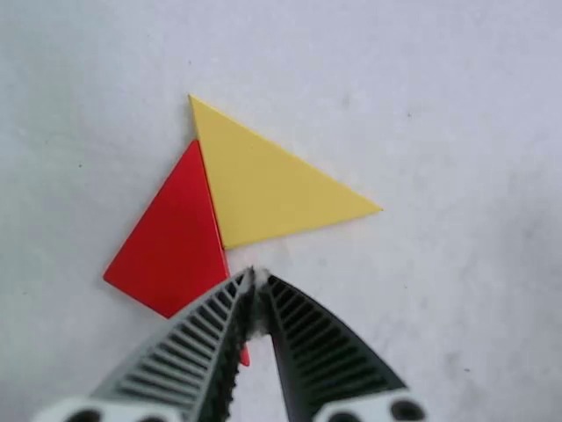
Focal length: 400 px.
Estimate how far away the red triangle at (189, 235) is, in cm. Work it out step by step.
Physical span ≈ 3.7 cm
Opposite edges: (147, 208), (225, 259)
Span in the image = sqrt((225 - 147)^2 + (259 - 208)^2) = 93 px
Depth = focal length * physical span / span in the image = 400 * 3.7 / 93 = 15.9 cm
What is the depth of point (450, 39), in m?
0.163
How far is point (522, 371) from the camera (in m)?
0.158
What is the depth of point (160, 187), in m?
0.161
